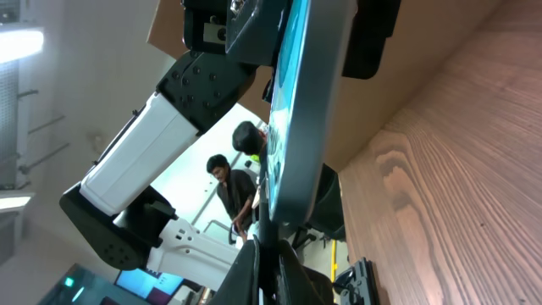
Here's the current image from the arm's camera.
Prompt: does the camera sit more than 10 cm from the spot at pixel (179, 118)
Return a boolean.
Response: true

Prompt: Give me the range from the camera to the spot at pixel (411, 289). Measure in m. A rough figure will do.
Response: 0.41 m

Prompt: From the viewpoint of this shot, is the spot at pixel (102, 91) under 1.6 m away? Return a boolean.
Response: false

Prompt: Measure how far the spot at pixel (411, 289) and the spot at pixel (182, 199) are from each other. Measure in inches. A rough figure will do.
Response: 118 in

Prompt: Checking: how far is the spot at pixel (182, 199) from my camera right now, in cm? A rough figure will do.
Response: 315 cm

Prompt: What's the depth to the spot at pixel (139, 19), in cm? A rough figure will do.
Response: 242 cm

